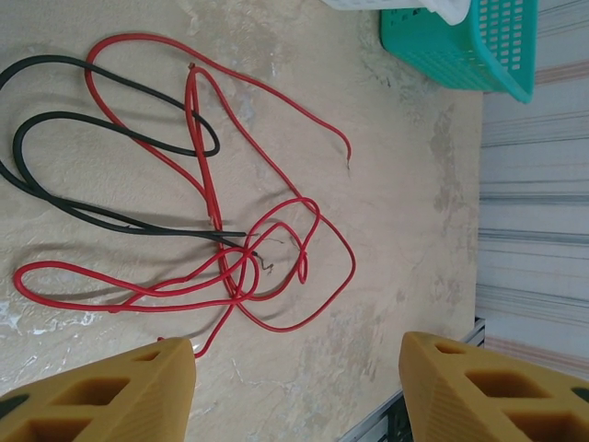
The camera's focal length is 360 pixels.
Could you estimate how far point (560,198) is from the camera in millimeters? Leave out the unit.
647

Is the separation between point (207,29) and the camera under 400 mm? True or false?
true

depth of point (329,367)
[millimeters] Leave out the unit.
343

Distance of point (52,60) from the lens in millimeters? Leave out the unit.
166

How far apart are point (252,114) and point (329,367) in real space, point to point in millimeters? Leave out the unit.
242

